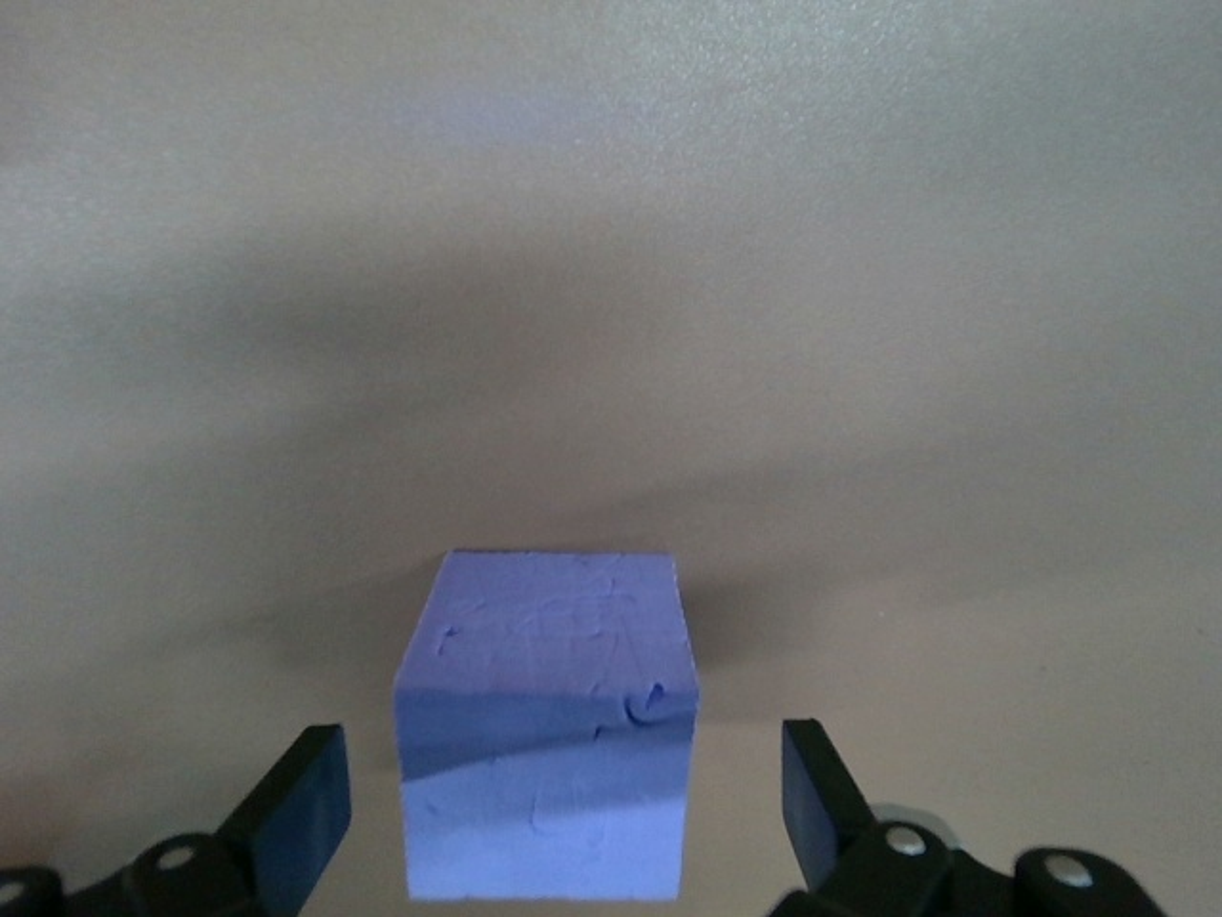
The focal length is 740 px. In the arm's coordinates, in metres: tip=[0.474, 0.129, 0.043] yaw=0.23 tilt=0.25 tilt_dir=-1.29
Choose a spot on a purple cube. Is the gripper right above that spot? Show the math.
Purple cube: pixel (545, 723)
Spot straight below the gripper: (566, 730)
Offset right in the picture ≈ -0.002 m
Offset up in the picture ≈ 0.016 m
Picture right, in the arm's axes = (cos(yaw), sin(yaw)) = (cos(0.23), sin(0.23)) = (0.974, 0.228)
Picture up, in the arm's axes = (-sin(yaw), cos(yaw)) = (-0.228, 0.974)
Move = offset right × picture right + offset up × picture up = -0.002 × (0.974, 0.228) + 0.016 × (-0.228, 0.974) = (-0.006, 0.015) m
Target = tip + move = (0.474, 0.129) + (-0.006, 0.015) = (0.468, 0.144) m
Length of the move = √((-0.006)² + 0.015²) = 0.016 m
Lined up (within 0.02 m)? 0.016 < 0.02, so yes
